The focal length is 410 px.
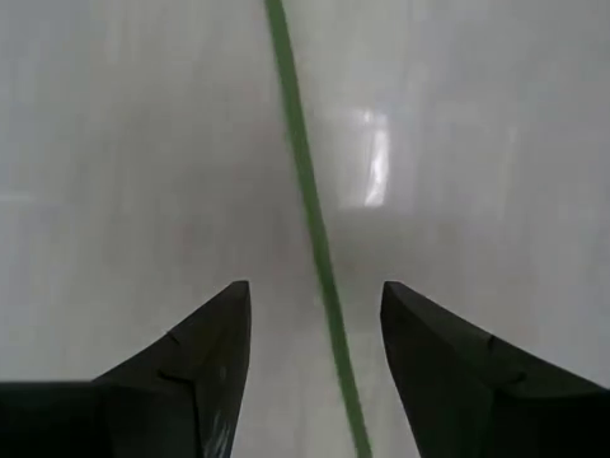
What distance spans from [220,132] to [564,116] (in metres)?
0.10

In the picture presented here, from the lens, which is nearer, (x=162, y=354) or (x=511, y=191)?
(x=162, y=354)

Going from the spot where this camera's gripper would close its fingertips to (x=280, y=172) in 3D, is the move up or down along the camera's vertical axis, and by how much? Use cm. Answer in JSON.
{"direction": "up", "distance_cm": 3.5}

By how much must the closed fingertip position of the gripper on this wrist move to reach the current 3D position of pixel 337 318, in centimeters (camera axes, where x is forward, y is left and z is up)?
(1.3, -0.6, -0.7)

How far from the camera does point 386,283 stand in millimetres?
114

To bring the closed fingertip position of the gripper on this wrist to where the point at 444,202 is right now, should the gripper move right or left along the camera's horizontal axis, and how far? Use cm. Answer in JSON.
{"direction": "right", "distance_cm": 3.6}

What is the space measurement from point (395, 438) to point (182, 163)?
0.11 meters

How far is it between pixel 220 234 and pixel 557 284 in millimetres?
100

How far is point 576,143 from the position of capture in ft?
0.39

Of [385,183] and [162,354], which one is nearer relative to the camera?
[162,354]

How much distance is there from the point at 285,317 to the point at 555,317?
8.1 cm

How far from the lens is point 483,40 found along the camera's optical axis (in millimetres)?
114

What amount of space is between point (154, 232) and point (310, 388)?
0.219 feet

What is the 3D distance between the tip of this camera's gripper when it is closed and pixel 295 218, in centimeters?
2.5

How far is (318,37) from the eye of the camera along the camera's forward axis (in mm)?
112

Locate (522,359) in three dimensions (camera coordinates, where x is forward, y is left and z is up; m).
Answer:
(0.067, -0.034, -0.021)

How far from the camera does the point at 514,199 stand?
0.12 metres

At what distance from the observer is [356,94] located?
0.375 feet

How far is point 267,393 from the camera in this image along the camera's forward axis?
0.410ft

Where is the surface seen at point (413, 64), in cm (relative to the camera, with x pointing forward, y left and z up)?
(11.4, -2.9, 4.5)

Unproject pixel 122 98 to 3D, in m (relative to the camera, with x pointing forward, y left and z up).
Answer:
(0.111, 0.051, 0.036)

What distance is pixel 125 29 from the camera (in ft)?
0.36

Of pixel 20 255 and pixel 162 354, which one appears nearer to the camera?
pixel 162 354

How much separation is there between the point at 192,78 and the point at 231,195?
0.111ft

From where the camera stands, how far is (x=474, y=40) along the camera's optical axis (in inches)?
4.48
